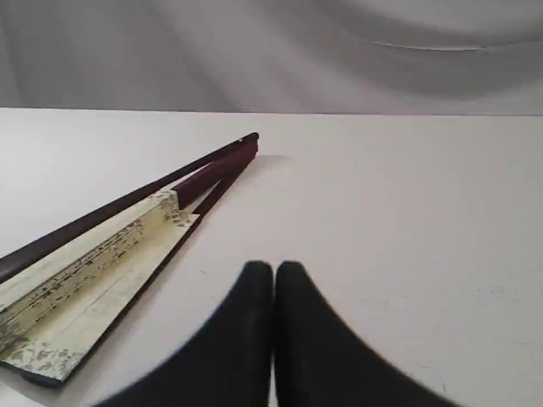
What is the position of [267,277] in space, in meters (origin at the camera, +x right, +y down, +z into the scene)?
(-0.001, 0.015, 0.106)

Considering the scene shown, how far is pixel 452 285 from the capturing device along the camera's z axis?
0.40m

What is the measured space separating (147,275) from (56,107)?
1214 mm

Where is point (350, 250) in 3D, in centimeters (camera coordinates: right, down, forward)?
(6.6, 3.9, 42.7)

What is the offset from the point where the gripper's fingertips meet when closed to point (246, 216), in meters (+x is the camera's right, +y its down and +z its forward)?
(-0.023, -0.011, 0.345)

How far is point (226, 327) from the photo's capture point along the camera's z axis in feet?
0.28

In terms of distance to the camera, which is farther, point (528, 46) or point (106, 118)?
point (528, 46)

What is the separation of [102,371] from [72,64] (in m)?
1.24

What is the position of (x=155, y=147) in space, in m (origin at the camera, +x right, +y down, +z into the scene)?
(-0.133, -0.064, 0.578)

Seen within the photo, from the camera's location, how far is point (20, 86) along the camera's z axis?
4.621 feet

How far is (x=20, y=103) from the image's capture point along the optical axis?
4.713 feet

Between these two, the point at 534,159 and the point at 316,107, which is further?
the point at 316,107

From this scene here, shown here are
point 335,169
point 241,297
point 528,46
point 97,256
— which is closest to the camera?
point 241,297

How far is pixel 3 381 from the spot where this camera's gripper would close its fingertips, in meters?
0.28

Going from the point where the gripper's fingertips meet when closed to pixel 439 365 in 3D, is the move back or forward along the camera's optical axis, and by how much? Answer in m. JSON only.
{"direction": "forward", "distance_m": 0.216}

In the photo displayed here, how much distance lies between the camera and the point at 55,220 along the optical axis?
0.46m

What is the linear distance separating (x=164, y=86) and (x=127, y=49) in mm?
138

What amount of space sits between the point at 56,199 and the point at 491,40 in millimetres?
1293

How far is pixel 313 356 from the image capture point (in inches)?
2.95

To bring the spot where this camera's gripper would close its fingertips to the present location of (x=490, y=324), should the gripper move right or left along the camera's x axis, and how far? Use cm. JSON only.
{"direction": "right", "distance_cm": 15.5}

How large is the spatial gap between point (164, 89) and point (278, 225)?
1087 millimetres

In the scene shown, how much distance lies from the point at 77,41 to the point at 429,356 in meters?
1.30

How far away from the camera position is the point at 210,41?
4.501 ft

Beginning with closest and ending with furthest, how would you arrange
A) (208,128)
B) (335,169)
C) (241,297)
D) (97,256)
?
(241,297), (97,256), (335,169), (208,128)

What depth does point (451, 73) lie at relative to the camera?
1441mm

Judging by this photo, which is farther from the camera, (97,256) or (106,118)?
(106,118)

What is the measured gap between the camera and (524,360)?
0.34 meters
